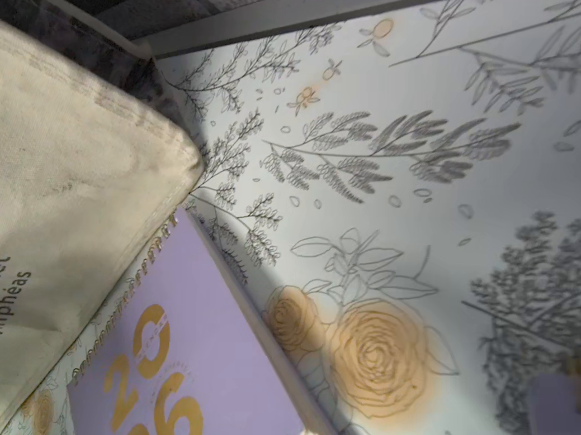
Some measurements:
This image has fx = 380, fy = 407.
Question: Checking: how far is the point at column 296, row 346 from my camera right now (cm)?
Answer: Approx. 15.7 cm.

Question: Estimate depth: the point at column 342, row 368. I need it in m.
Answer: Approx. 0.142 m.

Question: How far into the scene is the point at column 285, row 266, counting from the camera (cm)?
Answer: Approx. 17.1 cm.

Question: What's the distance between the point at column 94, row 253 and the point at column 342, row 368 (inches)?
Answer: Approx. 7.2 in.

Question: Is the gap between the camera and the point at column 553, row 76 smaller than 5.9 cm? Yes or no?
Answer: No.

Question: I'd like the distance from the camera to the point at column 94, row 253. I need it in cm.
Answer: Approx. 24.1 cm.

